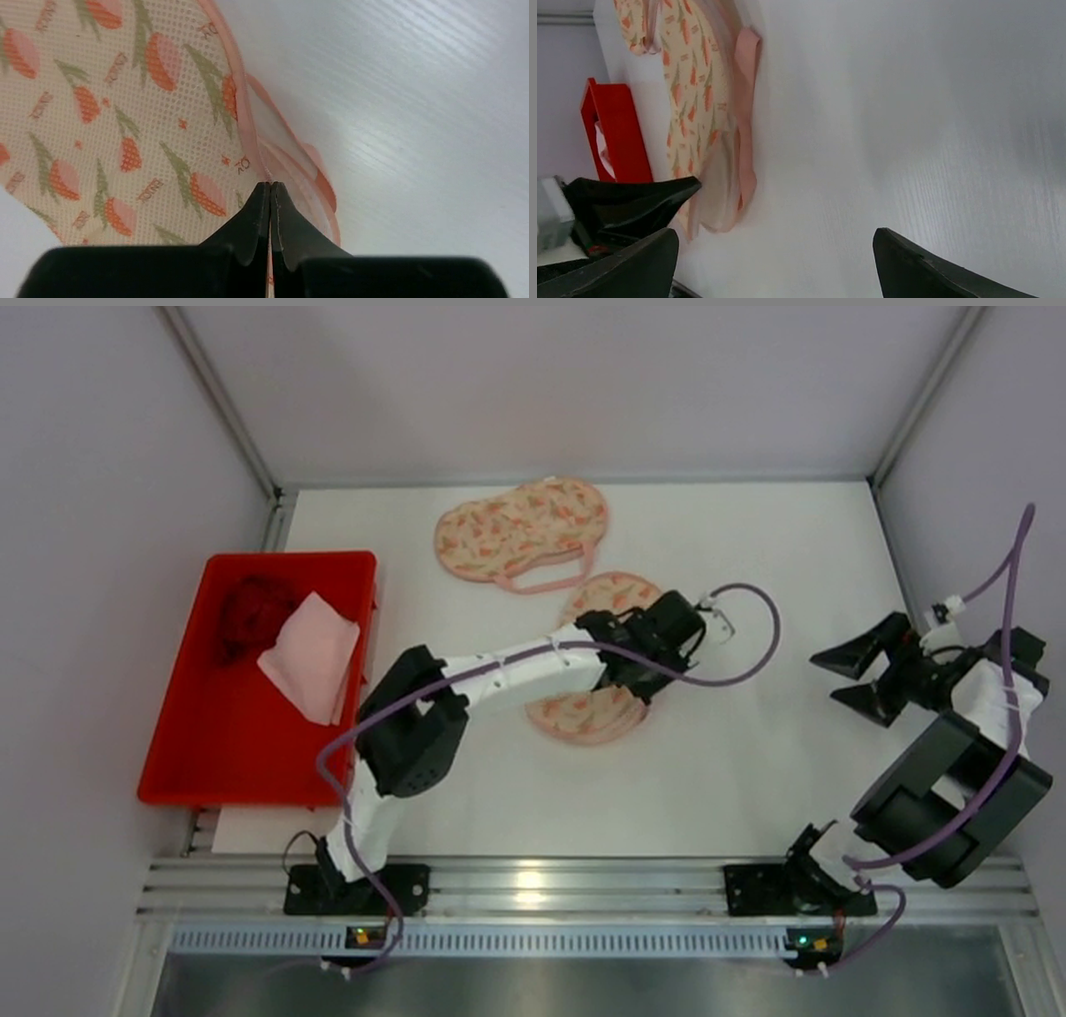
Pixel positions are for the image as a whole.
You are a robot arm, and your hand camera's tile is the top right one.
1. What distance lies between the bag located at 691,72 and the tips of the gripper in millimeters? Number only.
308
